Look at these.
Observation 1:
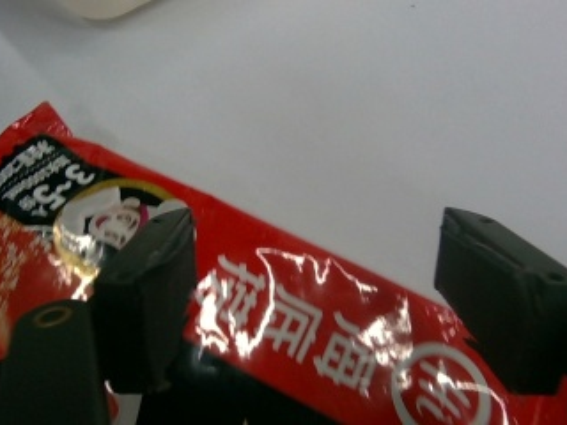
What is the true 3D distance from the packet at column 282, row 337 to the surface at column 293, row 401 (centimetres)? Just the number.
1.7
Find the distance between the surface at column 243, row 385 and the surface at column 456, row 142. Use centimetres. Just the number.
15.0
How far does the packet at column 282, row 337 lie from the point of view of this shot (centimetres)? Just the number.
11.3
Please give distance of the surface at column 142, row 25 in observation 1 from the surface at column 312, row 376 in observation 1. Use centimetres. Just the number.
19.3
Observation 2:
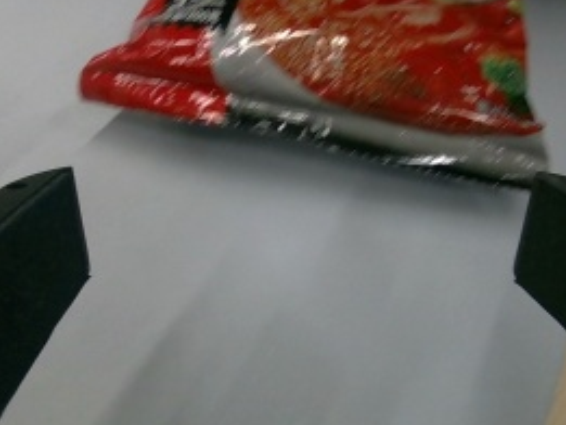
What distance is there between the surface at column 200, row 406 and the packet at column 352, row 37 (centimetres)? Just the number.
12.0
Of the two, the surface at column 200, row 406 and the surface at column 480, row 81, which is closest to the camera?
surface at column 200, row 406
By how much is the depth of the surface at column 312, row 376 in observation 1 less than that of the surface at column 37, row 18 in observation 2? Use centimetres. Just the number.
9.3
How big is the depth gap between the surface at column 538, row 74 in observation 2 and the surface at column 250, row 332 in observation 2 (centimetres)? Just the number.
6.9
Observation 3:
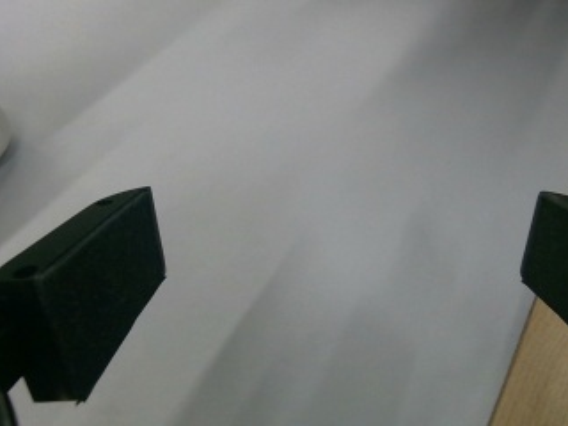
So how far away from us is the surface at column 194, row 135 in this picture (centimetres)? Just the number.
18.5
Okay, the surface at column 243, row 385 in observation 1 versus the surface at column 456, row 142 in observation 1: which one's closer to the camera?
surface at column 243, row 385 in observation 1
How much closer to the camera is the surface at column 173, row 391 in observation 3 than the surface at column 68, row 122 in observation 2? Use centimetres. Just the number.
4.9
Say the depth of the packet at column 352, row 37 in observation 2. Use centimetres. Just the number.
15.2
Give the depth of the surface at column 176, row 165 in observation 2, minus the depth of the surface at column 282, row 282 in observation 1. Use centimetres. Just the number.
4.5
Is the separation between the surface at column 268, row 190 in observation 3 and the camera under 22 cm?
Yes.
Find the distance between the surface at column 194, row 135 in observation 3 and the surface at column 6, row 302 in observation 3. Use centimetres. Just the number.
13.4
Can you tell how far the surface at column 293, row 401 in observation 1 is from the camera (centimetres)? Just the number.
10.6
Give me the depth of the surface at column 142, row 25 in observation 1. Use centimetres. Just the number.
20.4
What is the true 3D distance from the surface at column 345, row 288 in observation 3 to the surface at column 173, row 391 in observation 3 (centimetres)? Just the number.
6.5
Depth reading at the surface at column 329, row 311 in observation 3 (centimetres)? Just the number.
13.2
